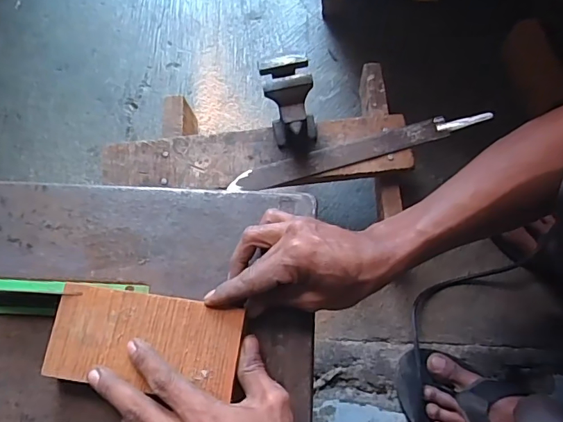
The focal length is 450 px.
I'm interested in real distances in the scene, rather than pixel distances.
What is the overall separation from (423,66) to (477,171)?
0.401m

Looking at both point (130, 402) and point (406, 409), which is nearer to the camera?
point (130, 402)

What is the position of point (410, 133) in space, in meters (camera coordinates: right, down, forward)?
(0.172, -0.103, 0.594)

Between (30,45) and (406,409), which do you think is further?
(30,45)

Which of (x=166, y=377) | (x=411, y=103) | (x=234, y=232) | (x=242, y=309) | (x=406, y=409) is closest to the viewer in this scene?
(x=166, y=377)

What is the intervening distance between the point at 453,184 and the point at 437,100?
367 mm

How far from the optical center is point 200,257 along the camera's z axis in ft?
1.429

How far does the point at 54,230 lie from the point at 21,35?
50.0 cm

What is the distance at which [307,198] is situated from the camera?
452 mm

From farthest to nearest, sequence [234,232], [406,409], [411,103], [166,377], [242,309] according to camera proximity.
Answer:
[411,103], [406,409], [234,232], [242,309], [166,377]

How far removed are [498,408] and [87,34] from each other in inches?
32.79

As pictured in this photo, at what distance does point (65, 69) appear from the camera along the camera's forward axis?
0.756 meters

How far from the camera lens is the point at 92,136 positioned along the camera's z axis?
2.382 ft

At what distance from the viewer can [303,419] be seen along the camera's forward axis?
0.393 meters

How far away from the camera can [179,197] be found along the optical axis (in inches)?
17.95

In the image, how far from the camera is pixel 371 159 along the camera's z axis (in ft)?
1.924

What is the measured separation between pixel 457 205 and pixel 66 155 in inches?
23.76

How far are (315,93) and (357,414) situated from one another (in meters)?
0.486

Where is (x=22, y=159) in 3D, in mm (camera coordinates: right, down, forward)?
(-411, -82, 728)

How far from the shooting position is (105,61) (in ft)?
2.488

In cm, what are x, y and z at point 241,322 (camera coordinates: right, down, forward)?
(-3.4, 9.4, 38.8)

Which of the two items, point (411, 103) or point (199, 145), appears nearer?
point (199, 145)

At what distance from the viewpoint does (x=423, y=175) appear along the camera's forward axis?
2.259 feet
